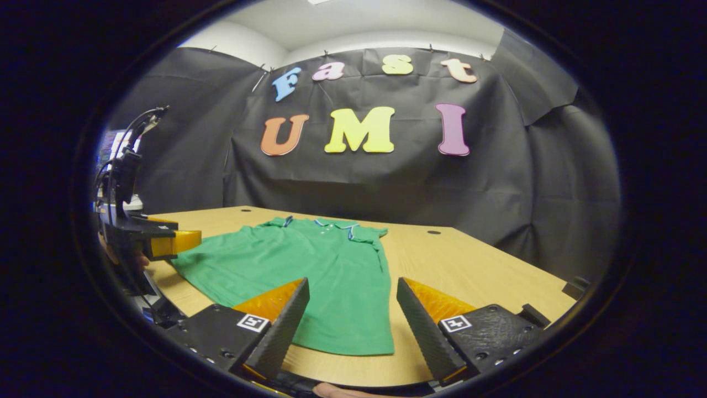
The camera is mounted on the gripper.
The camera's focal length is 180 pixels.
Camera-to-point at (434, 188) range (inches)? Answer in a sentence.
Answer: The point at (434, 188) sits about 29.1 inches away.
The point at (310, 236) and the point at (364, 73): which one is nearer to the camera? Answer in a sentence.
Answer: That's the point at (310, 236).
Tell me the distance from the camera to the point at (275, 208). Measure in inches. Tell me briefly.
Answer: Looks like 36.3 inches.
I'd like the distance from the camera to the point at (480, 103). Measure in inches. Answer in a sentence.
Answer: It's 23.8 inches away.
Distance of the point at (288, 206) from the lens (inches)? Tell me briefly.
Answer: 35.7 inches, roughly.
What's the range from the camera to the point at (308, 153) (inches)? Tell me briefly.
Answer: 34.0 inches, roughly.
